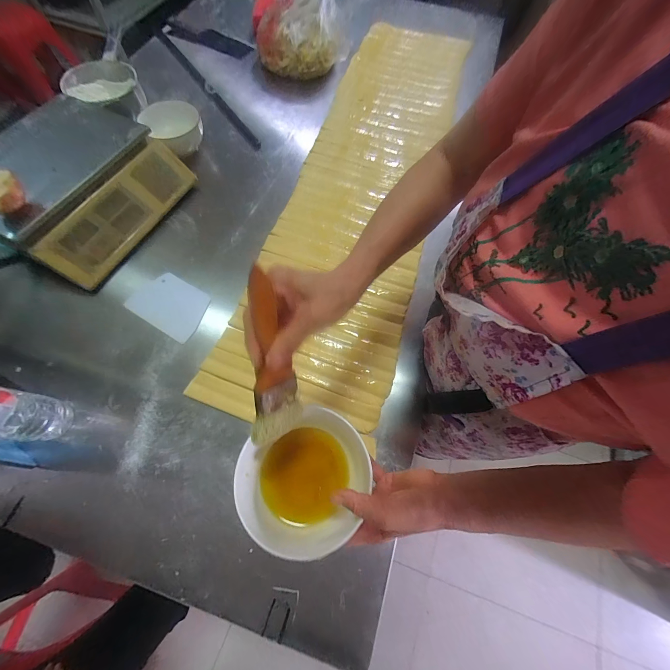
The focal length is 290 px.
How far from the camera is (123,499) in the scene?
0.439m

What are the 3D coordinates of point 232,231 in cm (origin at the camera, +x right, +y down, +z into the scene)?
(-22.6, -22.7, 64.7)

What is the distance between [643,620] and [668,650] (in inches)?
4.63

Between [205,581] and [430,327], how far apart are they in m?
0.478

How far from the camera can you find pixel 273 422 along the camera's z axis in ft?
0.948

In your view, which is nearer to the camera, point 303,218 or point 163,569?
point 163,569

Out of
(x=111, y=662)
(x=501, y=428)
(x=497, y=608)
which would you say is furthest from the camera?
(x=497, y=608)

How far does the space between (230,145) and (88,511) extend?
0.805 m

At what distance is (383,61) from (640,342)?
1171 mm

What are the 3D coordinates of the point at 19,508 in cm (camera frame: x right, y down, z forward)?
(-46.5, 25.6, 43.4)

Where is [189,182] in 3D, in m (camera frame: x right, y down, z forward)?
(-0.325, -0.339, 0.656)

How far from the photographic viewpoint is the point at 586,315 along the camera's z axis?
200 millimetres

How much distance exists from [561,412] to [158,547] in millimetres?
528

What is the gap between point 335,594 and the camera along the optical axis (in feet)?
1.295

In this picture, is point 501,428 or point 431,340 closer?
point 501,428

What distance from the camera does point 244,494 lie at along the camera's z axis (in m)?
0.326

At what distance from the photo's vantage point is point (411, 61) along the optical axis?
925 millimetres

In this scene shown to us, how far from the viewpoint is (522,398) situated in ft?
0.836

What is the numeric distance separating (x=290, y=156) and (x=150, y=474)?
74.8cm

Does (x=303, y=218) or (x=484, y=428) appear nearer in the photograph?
(x=484, y=428)

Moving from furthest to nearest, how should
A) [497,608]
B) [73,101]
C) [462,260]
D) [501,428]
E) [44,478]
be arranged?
[497,608] → [73,101] → [44,478] → [501,428] → [462,260]

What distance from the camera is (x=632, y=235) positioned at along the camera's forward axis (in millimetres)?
169

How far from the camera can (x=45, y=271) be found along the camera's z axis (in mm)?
588
